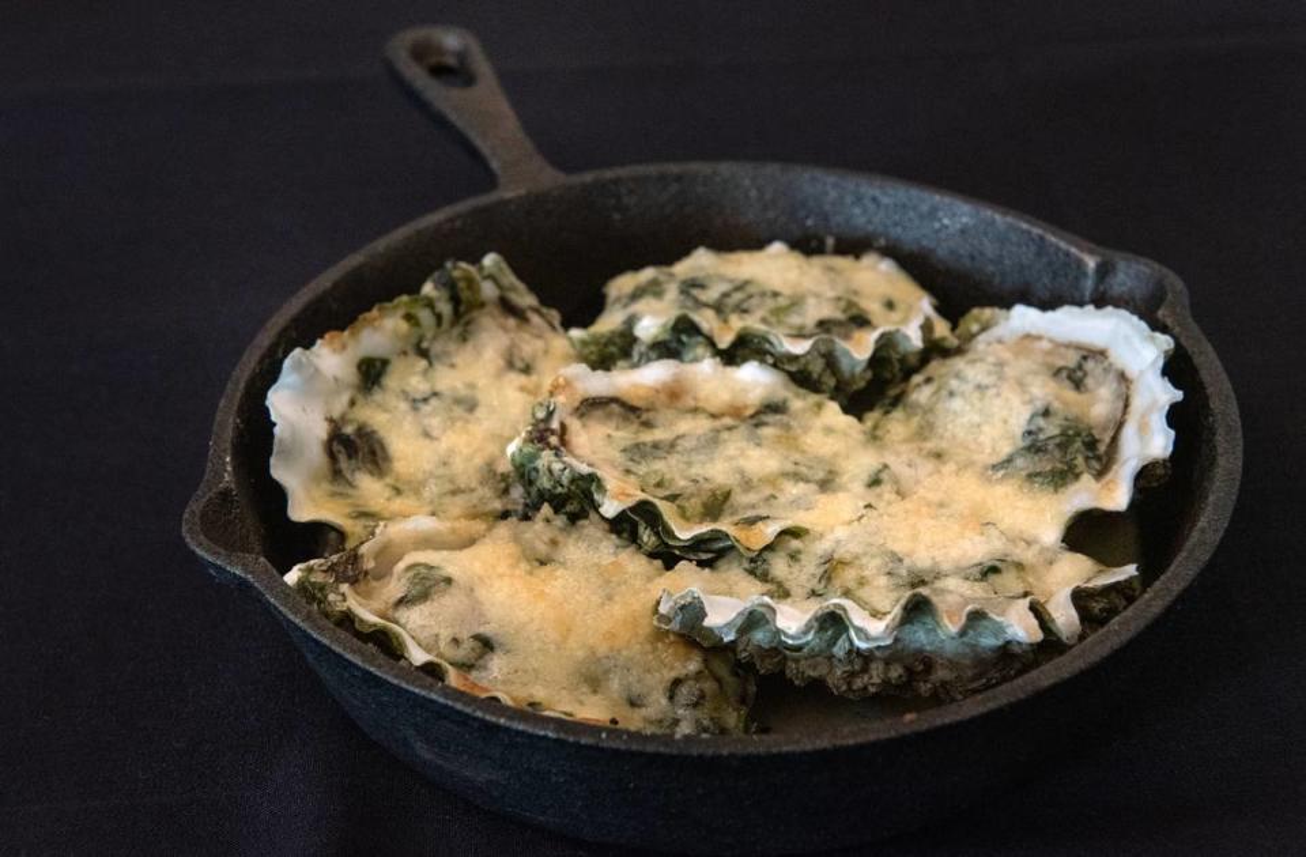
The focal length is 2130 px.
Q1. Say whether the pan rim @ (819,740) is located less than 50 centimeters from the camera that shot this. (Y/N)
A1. Y

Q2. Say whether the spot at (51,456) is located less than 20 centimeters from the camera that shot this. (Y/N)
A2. N

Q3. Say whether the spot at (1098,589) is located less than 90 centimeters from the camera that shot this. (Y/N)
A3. Y

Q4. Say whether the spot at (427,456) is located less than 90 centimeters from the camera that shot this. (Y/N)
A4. Y

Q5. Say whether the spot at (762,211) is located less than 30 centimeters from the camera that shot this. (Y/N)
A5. N

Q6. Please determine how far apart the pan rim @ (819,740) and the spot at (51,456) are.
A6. Around 26.3 centimeters.

